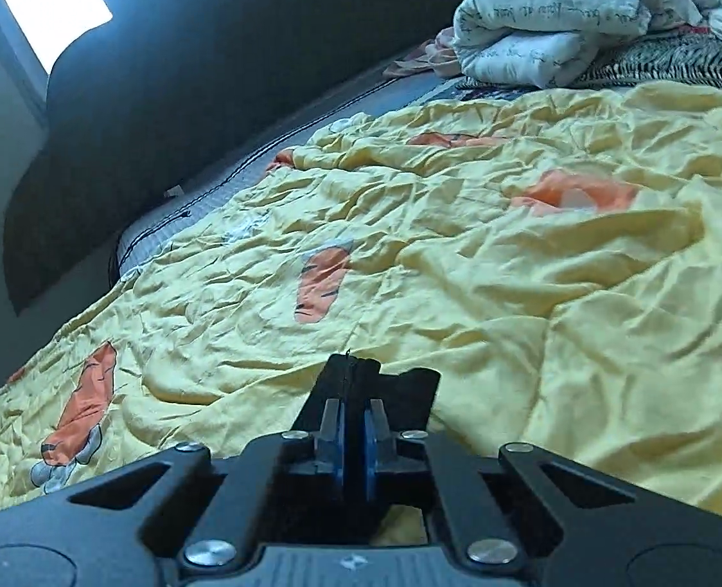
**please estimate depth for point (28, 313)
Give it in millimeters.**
Its depth is about 1190 millimetres.

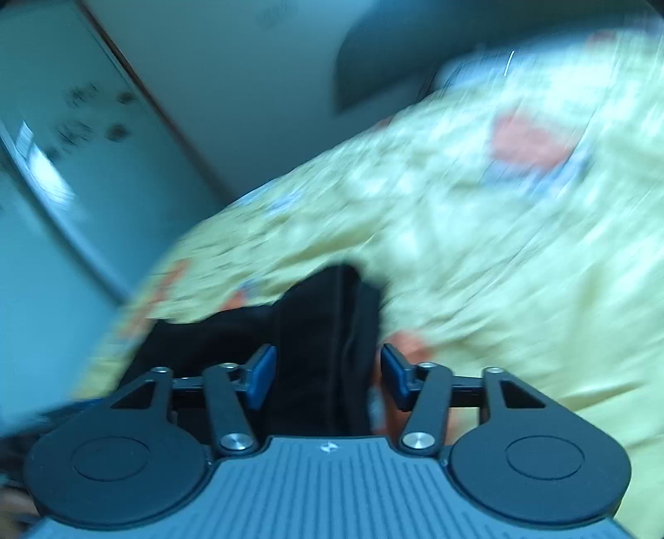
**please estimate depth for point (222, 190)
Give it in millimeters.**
Its depth is about 1550 millimetres.

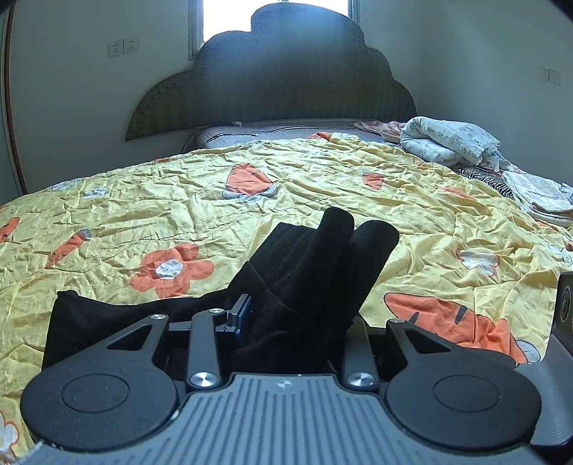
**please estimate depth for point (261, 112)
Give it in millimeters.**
Its depth is about 1389 millimetres.

